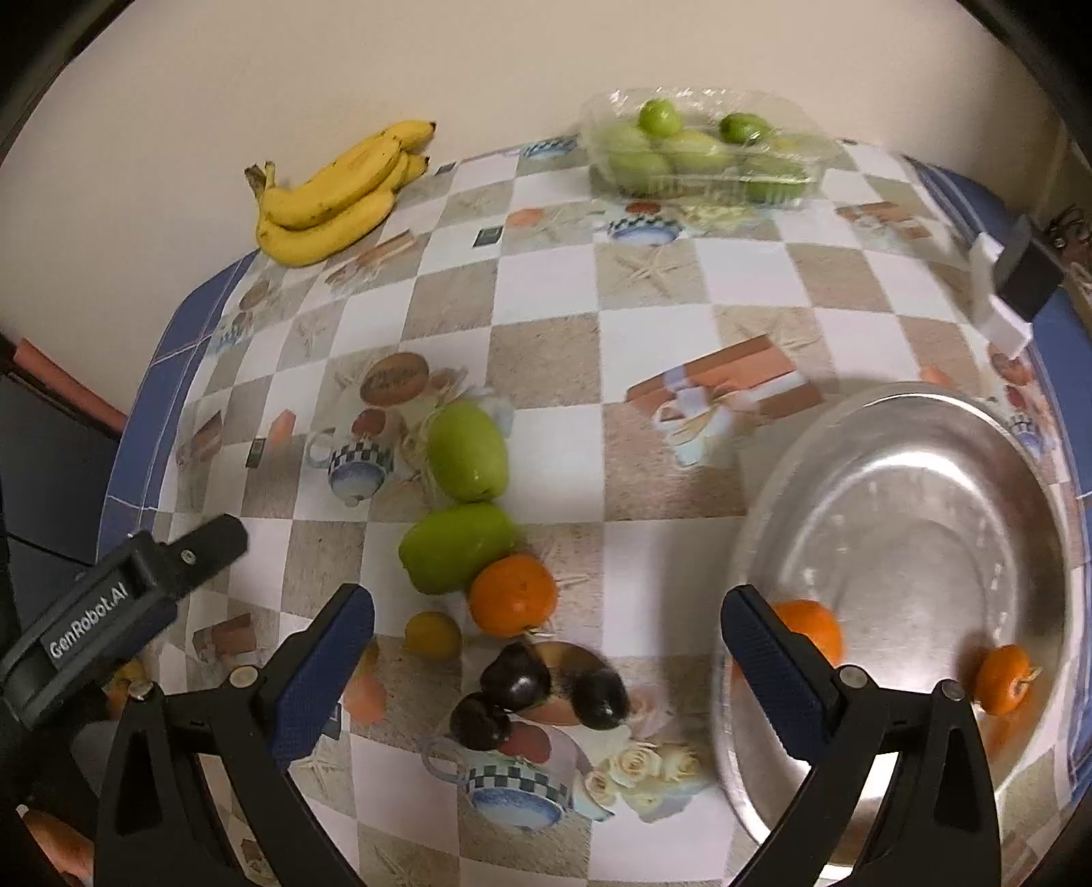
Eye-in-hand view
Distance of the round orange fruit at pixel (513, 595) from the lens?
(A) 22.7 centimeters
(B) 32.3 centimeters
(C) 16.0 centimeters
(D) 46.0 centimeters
C
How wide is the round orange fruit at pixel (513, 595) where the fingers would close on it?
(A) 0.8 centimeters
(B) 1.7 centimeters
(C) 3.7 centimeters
C
